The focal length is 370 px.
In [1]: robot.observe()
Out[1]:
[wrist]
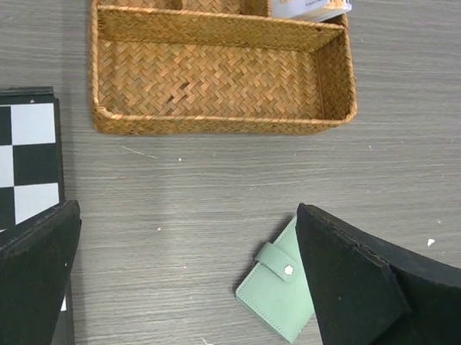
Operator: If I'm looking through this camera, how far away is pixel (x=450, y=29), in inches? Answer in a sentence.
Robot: That's 20.2 inches.
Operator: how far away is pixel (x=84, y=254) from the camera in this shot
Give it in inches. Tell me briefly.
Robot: Around 13.3 inches.
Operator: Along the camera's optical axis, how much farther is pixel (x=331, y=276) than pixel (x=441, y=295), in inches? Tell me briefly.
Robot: 1.9 inches, approximately.
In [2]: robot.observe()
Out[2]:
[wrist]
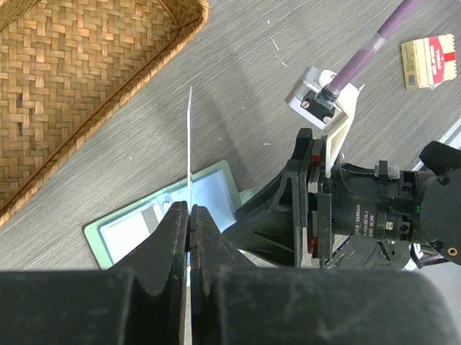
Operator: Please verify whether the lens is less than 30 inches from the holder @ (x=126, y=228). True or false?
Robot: true
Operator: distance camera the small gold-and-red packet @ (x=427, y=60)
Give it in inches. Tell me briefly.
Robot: Close to 21.4 inches.
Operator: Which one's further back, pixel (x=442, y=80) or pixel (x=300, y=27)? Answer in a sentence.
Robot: Pixel (x=442, y=80) is farther.
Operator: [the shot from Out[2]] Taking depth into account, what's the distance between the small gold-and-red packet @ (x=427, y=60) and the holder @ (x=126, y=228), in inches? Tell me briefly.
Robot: Just about 18.8 inches.
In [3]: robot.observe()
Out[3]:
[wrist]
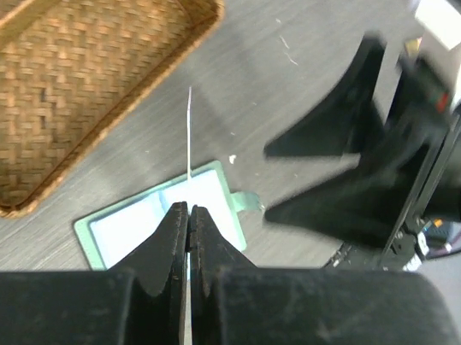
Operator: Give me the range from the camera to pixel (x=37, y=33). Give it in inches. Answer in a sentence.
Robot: The camera is 11.5 inches from pixel (x=37, y=33).
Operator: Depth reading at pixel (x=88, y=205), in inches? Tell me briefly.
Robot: 12.8 inches or so.
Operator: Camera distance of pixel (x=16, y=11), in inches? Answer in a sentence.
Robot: The depth is 9.1 inches.
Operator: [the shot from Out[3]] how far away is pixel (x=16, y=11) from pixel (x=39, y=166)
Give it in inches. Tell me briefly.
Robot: Close to 5.0 inches.
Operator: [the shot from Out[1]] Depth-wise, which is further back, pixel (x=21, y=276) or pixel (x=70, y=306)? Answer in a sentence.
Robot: The farther one is pixel (x=70, y=306).
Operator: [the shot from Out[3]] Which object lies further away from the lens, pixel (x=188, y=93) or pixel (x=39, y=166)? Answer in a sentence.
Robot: It's pixel (x=188, y=93).
